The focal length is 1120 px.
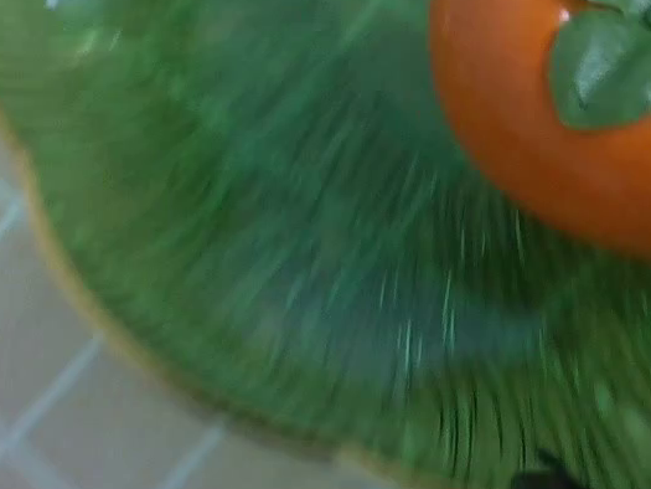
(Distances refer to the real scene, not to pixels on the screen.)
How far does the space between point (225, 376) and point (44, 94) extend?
0.08m

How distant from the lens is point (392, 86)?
272mm

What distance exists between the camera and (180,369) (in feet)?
0.77

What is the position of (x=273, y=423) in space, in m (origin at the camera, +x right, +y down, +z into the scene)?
(-0.011, 0.037, 0.230)

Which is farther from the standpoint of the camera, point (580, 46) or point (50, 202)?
point (50, 202)

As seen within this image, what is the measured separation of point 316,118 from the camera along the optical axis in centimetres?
27.5

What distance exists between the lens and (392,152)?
26.8cm

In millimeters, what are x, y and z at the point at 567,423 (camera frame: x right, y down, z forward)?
(51, 38, 232)

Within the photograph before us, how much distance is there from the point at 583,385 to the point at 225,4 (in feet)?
0.42

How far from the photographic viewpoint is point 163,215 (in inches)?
10.28

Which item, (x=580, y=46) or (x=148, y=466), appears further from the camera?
(x=148, y=466)

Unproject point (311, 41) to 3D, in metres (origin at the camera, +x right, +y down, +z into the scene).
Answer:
(-0.003, -0.050, 0.280)

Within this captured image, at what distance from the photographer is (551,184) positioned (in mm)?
191

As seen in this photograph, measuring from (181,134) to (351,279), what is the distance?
0.179ft

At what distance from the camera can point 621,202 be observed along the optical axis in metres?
0.19

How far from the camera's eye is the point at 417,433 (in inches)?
9.23

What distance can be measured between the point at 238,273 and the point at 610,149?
105 mm

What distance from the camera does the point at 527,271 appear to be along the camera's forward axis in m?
0.25

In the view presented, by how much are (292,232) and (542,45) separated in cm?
9.9
